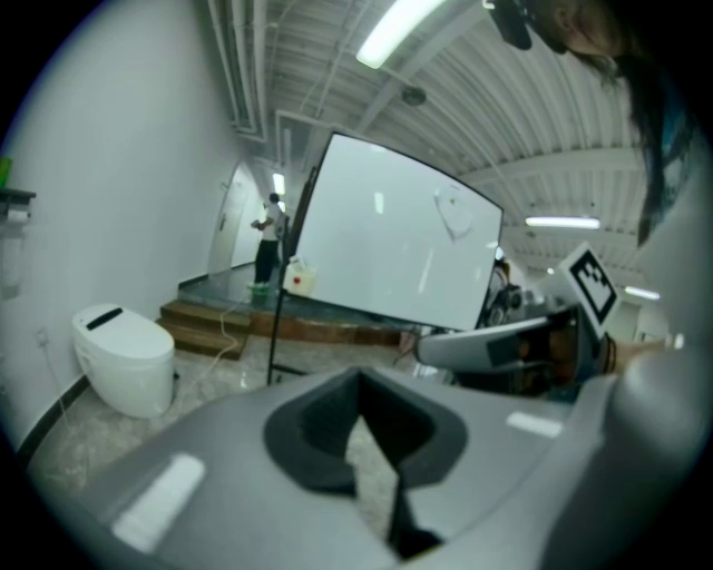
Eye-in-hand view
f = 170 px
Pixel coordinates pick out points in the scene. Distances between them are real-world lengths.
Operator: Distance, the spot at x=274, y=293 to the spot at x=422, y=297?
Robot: Around 2.45 m
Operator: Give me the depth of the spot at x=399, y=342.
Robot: Around 2.53 m
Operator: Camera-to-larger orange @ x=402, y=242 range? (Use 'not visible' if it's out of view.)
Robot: not visible
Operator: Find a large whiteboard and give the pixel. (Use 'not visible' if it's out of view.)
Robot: x=389, y=239
